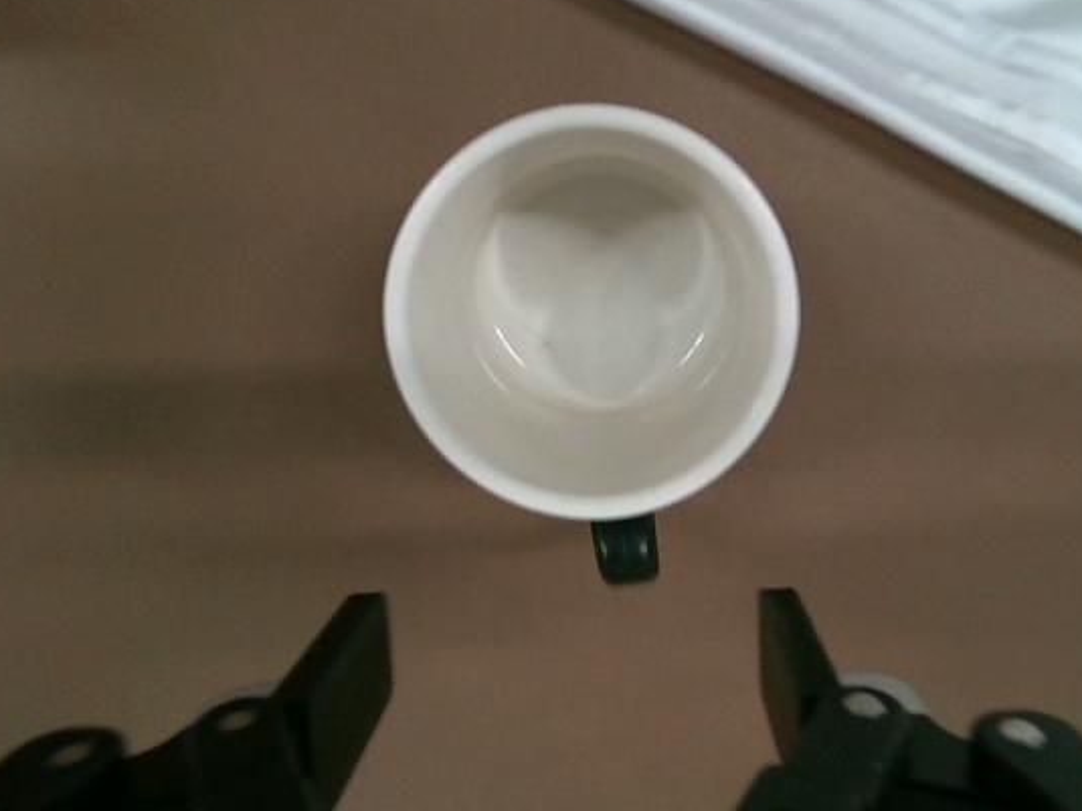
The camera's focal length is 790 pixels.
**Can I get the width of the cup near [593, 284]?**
99 millimeters

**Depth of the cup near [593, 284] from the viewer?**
238 millimeters

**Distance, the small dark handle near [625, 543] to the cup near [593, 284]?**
81 millimeters

